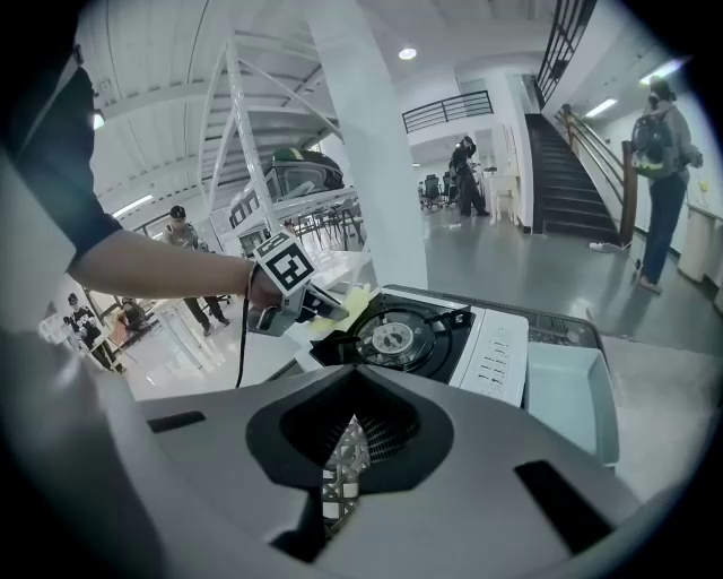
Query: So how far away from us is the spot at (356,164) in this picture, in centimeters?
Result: 71.5 centimeters
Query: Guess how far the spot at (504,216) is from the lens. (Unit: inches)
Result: 90.0 inches
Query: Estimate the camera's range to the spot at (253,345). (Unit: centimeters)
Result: 159.8 centimeters
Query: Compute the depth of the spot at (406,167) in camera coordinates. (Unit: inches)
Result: 28.8 inches
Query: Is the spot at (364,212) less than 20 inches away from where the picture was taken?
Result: no
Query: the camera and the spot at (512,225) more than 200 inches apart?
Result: no
